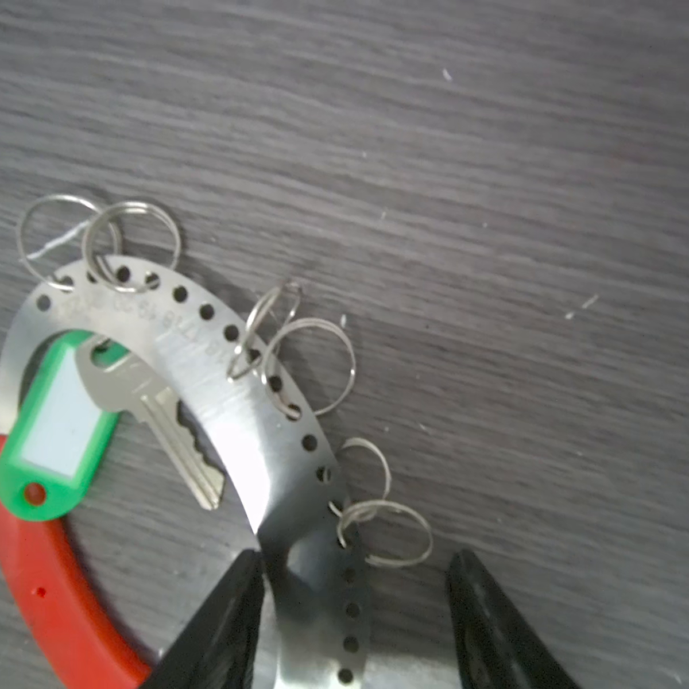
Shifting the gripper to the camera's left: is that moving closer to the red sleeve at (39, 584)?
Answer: Yes.
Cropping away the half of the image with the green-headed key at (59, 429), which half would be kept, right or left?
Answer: Right.
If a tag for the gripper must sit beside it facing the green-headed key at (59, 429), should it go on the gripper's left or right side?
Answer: Left.
